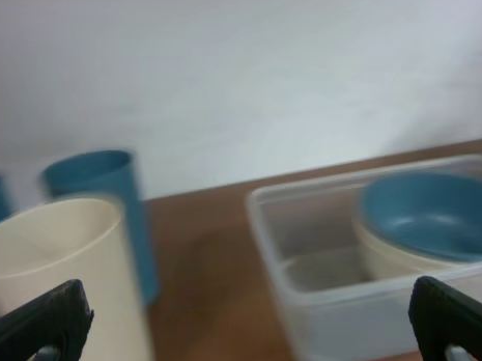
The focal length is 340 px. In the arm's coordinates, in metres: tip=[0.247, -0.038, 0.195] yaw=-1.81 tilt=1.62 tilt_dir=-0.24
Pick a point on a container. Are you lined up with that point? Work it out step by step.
Container: pixel (342, 310)
Going straight down, the gripper lands: below the picture
Gap right in the picture ≈ 0.056 m
Gap up in the picture ≈ 0.116 m
Picture right, in the arm's axes = (cos(yaw), sin(yaw)) = (cos(-1.81), sin(-1.81)) = (-0.237, -0.972)
Picture up, in the arm's axes = (-sin(yaw), cos(yaw)) = (0.972, -0.237)
Move = gap right × picture right + gap up × picture up = 0.056 × (-0.237, -0.972) + 0.116 × (0.972, -0.237) = (0.099, -0.082) m
New position = tip + move = (0.247, -0.038) + (0.099, -0.082) = (0.346, -0.120) m
Length of the move = √(0.099² + (-0.082)²) = 0.129 m
Lined up (within 0.02 m)? 0.129 ≥ 0.02, so no
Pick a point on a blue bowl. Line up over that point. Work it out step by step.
Blue bowl: pixel (449, 217)
Going straight down, the gripper lands: below the picture
Gap right in the picture ≈ 0.225 m
Gap up in the picture ≈ 0.281 m
Picture right, in the arm's axes = (cos(yaw), sin(yaw)) = (cos(-1.81), sin(-1.81)) = (-0.237, -0.972)
Picture up, in the arm's axes = (-sin(yaw), cos(yaw)) = (0.972, -0.237)
Move = gap right × picture right + gap up × picture up = 0.225 × (-0.237, -0.972) + 0.281 × (0.972, -0.237) = (0.220, -0.285) m
New position = tip + move = (0.247, -0.038) + (0.220, -0.285) = (0.467, -0.323) m
Length of the move = √(0.220² + (-0.285)²) = 0.360 m
Lined up before the move (within 0.02 m)? 0.360 ≥ 0.02, so no
